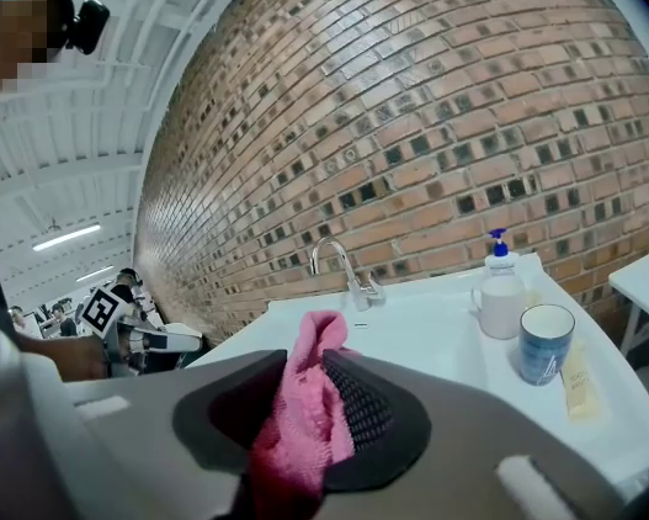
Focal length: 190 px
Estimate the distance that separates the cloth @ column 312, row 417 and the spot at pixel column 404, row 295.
~51.9 centimeters
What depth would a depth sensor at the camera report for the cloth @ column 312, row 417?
Roughly 8.2 centimeters.
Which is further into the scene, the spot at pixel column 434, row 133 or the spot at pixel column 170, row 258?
The spot at pixel column 170, row 258, I'd say.
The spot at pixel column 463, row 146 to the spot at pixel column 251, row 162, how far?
About 72.4 centimeters.
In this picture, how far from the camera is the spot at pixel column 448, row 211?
About 43.8 centimeters from the camera.
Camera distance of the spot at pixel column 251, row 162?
Roughly 68.2 centimeters from the viewpoint.
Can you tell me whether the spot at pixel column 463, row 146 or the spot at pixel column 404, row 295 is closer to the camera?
The spot at pixel column 463, row 146 is closer to the camera.
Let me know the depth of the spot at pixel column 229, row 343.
I'd say 64.1 centimeters.
